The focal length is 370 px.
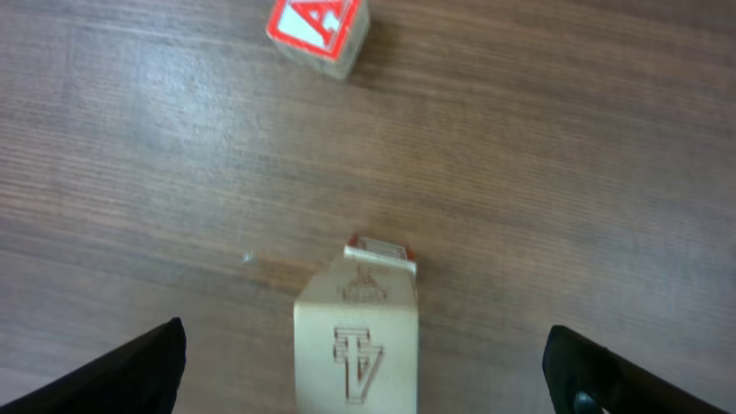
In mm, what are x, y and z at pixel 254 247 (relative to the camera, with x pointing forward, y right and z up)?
(183, -54, -21)

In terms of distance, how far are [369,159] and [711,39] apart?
0.158 metres

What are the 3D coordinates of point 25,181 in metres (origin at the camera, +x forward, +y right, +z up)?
(0.188, -0.173, 0.013)

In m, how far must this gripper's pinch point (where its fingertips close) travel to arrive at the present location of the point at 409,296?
0.018

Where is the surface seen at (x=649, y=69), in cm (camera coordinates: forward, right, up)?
(16.5, 12.7, 6.1)

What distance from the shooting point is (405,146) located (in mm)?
174

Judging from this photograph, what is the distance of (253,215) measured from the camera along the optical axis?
0.596 feet

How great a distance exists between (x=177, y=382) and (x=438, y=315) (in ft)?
0.397

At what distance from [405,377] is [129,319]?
0.541 ft

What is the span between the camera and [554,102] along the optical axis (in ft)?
0.550

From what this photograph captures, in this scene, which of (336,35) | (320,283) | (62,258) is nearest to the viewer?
(320,283)

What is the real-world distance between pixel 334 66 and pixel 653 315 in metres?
0.185

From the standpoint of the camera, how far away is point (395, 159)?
0.175 m

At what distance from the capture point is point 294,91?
175 millimetres

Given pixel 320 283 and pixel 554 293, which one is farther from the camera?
pixel 554 293

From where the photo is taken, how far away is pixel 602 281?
0.571ft

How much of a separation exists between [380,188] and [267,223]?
0.057 meters

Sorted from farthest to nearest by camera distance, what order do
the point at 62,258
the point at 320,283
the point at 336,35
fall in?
the point at 62,258, the point at 336,35, the point at 320,283

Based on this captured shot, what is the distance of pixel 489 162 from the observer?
172mm

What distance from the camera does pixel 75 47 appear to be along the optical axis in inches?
7.12

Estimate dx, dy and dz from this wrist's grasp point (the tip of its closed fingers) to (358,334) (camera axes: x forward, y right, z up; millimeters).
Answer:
(-2, -1, 3)

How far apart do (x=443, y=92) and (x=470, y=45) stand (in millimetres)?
24

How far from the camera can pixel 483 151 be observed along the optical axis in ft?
0.563

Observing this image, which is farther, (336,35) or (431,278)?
(431,278)

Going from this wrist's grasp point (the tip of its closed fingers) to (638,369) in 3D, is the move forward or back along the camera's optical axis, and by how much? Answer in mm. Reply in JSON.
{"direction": "back", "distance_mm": 26}

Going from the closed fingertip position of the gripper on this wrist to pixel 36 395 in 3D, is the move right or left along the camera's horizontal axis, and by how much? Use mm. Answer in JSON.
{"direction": "left", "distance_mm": 53}
